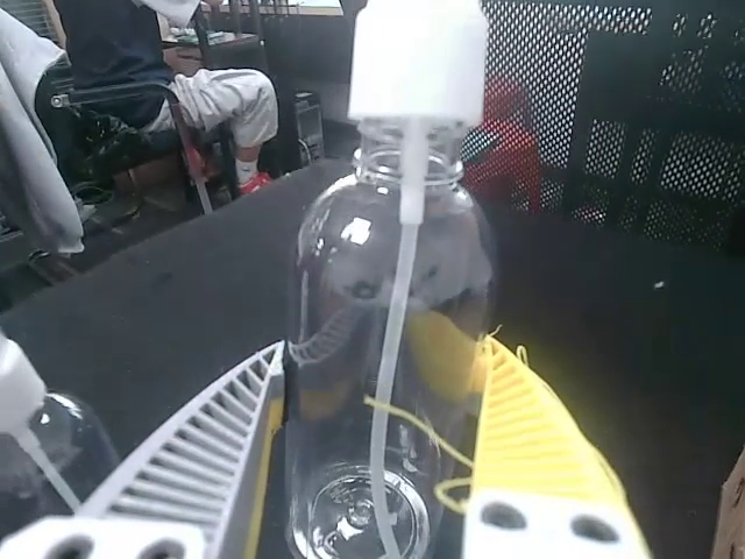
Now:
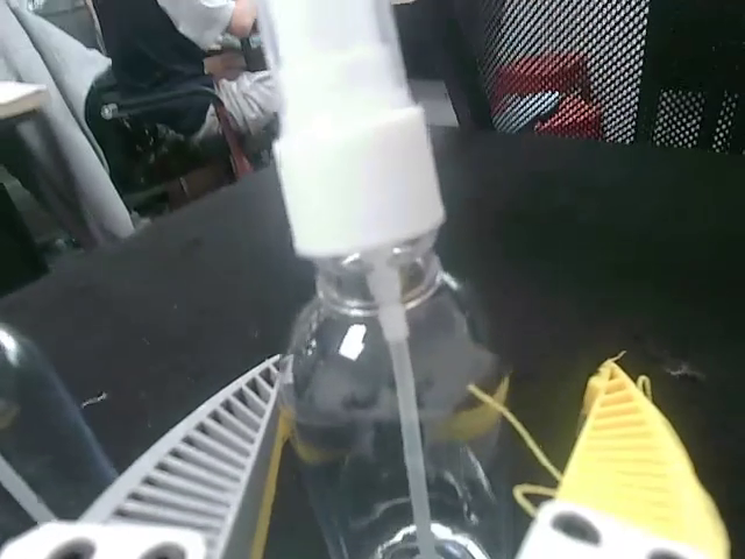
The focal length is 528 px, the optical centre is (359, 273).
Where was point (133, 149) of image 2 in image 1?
[82, 140]
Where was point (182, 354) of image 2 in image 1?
[160, 382]
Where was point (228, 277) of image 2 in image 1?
[197, 312]
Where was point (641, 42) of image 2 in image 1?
[577, 70]
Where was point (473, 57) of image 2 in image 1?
hidden
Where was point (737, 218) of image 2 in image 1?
[602, 286]
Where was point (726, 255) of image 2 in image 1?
[588, 318]
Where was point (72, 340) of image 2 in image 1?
[61, 364]
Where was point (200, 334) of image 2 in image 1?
[175, 364]
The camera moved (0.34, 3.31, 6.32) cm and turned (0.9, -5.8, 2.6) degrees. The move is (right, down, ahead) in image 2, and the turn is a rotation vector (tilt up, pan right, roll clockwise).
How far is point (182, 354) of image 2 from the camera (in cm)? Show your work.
Same point in image 1: (160, 382)
Lens distortion: small
Corrected for the turn = (160, 382) rotated by (-0.9, 5.8, -2.6) degrees = (224, 395)
Shift in x = 224 - 182 = 42 px
Pixels from centre = 224 - 359 = -135 px
Depth = (focal length * move right - pixels from centre * move ahead) / shift = (528 * 0.34 - (-135) * 6.32) / 42 = (179.52 - (-853.2)) / 42 = 1032.72 / 42 = 24.6 cm
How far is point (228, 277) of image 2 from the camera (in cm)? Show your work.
Same point in image 1: (197, 312)
Lens distortion: small
Corrected for the turn = (197, 312) rotated by (-0.9, 5.8, -2.6) degrees = (256, 325)
Shift in y = 325 - 277 = 48 px
Pixels from centre = 325 - 273 = 52 px
Depth = (focal length * move down - pixels from centre * move ahead) / shift = (528 * 3.31 - 52 * 6.32) / 48 = (1747.68 - 328.64) / 48 = 1419.04 / 48 = 29.6 cm
